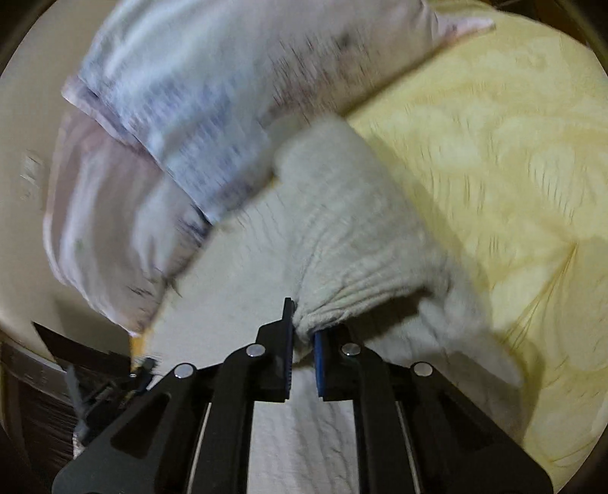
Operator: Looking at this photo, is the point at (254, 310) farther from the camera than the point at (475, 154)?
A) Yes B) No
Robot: A
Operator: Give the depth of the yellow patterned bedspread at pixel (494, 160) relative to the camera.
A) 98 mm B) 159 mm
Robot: A
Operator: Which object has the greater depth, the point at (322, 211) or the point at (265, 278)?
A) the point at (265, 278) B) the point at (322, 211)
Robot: A
